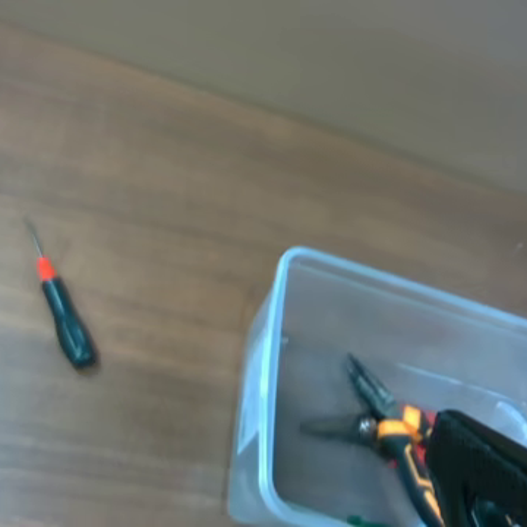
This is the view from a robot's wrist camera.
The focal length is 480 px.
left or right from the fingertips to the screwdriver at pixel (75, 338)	left
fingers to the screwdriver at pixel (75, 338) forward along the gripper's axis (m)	0.219
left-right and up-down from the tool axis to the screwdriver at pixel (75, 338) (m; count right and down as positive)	-0.097, 0.130
